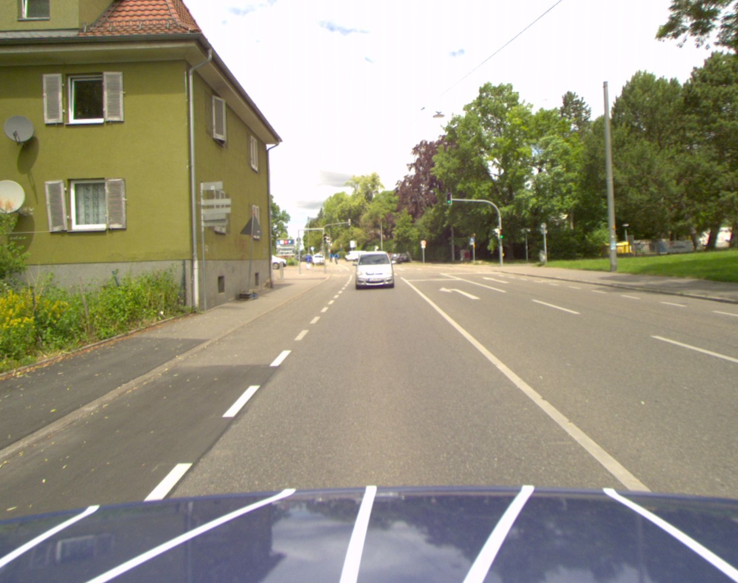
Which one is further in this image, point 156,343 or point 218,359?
point 156,343

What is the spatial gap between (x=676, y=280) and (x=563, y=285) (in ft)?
14.1

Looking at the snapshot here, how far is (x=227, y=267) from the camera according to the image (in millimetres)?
14772

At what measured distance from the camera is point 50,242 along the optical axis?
38.7 feet

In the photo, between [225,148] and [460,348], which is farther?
[225,148]

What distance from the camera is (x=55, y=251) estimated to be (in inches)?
464

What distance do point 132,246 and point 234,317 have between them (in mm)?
3100

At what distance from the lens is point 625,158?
36646 millimetres

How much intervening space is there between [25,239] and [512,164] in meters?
41.9

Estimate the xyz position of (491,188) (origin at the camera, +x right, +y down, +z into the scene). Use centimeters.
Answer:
(1250, -1063, 4666)

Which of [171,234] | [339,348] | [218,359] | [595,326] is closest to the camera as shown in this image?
[218,359]

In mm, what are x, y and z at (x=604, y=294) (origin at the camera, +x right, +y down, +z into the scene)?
(8058, 83, 15854)

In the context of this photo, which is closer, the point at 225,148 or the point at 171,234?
the point at 171,234

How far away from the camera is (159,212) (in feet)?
38.3

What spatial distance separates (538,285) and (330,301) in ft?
30.9

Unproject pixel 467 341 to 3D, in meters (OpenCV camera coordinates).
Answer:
(1.78, 0.88, 8.41)

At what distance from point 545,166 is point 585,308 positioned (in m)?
37.8

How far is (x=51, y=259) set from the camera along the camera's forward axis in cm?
1180

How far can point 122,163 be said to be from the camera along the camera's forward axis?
37.9 feet

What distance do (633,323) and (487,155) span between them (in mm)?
44431

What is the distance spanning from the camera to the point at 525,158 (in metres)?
48.5

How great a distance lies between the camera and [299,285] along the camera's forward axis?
23925 millimetres

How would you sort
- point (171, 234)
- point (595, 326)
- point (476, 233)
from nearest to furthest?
point (595, 326)
point (171, 234)
point (476, 233)
